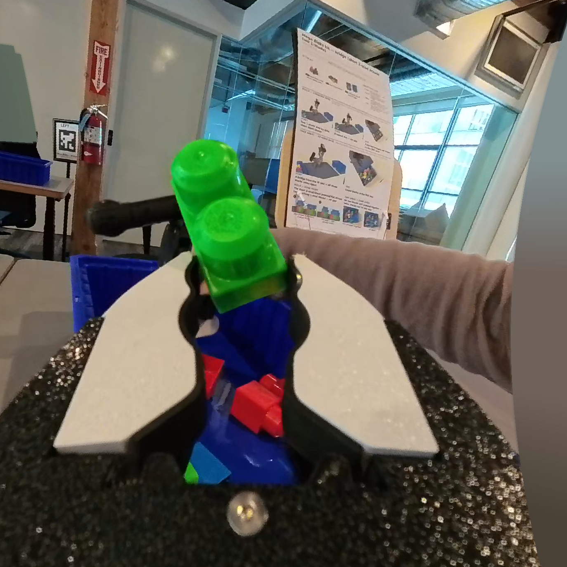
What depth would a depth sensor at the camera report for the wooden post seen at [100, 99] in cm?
It's 208.4 centimeters away.
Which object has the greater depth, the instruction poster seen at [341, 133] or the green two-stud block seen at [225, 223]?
The instruction poster is farther.
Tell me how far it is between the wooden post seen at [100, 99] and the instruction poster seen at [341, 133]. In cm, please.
Somewhere around 210.0 centimeters.
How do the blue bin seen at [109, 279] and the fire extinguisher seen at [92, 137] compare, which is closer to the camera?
The blue bin, it seems.
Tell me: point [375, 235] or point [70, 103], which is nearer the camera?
Point [375, 235] is closer.
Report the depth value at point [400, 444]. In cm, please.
That's 6.6 centimeters.
